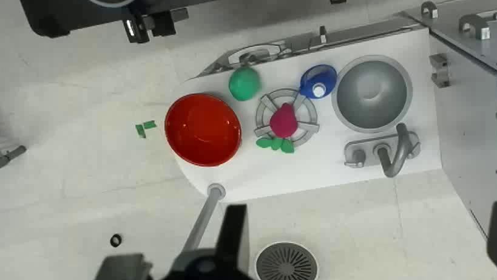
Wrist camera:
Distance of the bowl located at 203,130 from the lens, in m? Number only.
0.958
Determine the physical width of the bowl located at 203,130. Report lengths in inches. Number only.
6.2
